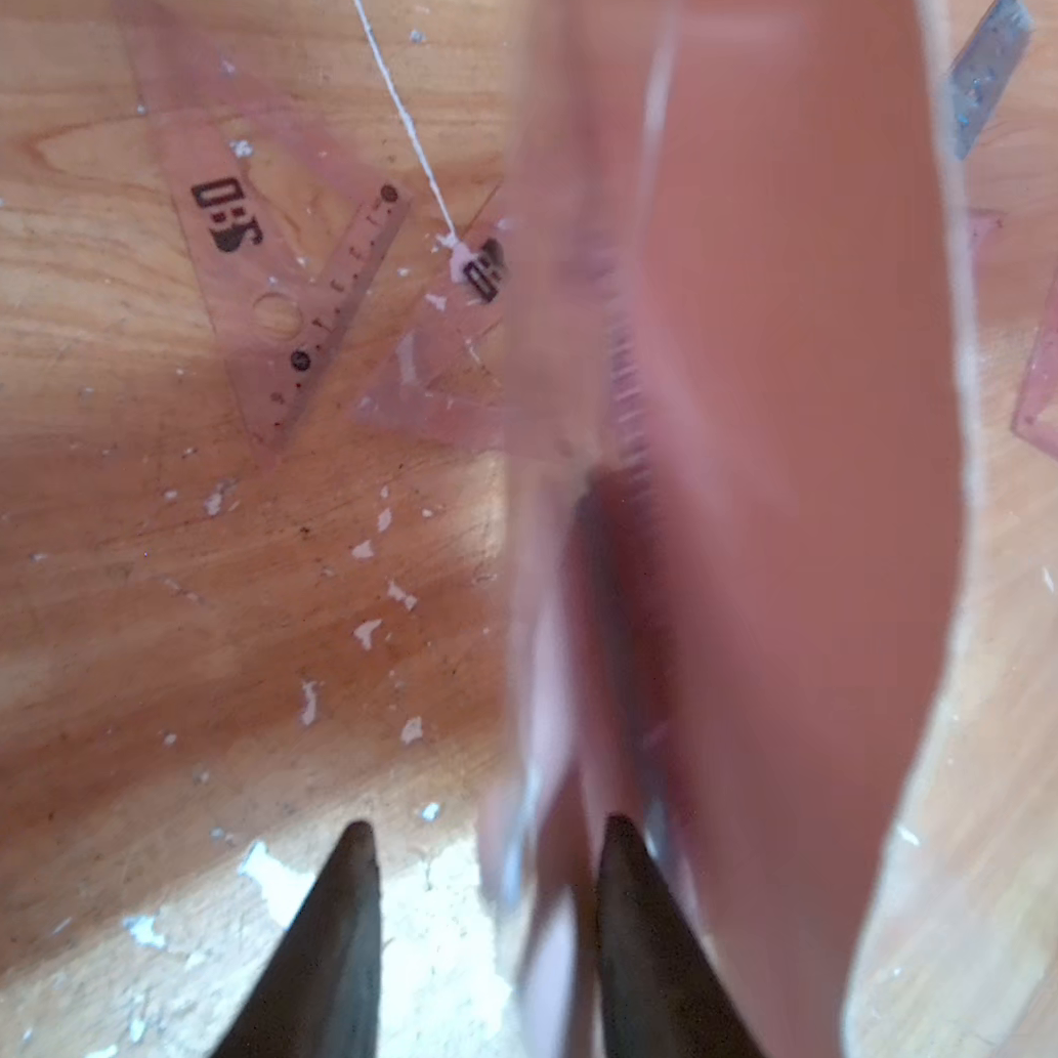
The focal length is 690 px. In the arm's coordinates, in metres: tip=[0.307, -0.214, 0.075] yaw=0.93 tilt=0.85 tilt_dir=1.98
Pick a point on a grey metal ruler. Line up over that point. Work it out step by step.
Grey metal ruler: pixel (979, 75)
Spot straight below the gripper: (344, 784)
Error right in the picture: about 0.327 m
Error up in the picture: about 0.296 m
Picture right, in the arm's axes = (cos(yaw), sin(yaw)) = (cos(0.93), sin(0.93)) = (0.598, 0.802)
Picture up, in the arm's axes = (-sin(yaw), cos(yaw)) = (-0.802, 0.598)
Move = error right * picture right + error up * picture up = 0.327 * (0.598, 0.802) + 0.296 * (-0.802, 0.598) = (-0.042, 0.439) m
New position = tip + move = (0.307, -0.214) + (-0.042, 0.439) = (0.265, 0.225) m
Distance to move = sqrt((-0.042)^2 + 0.439^2) = 0.441 m
Lined up already (within 0.02 m)? 0.441 >= 0.02, so no
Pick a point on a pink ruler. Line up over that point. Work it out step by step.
Pink ruler: pixel (283, 313)
Spot straight below the gripper: (344, 784)
Error right in the picture: about -0.018 m
Error up in the picture: about 0.095 m
Picture right, in the arm's axes = (cos(yaw), sin(yaw)) = (cos(0.93), sin(0.93)) = (0.598, 0.802)
Picture up, in the arm's axes = (-sin(yaw), cos(yaw)) = (-0.802, 0.598)
Move = error right * picture right + error up * picture up = -0.018 * (0.598, 0.802) + 0.095 * (-0.802, 0.598) = (-0.087, 0.042) m
New position = tip + move = (0.307, -0.214) + (-0.087, 0.042) = (0.220, -0.172) m
Distance to move = sqrt((-0.087)^2 + 0.042^2) = 0.097 m
Lined up already (within 0.02 m)? 0.097 >= 0.02, so no
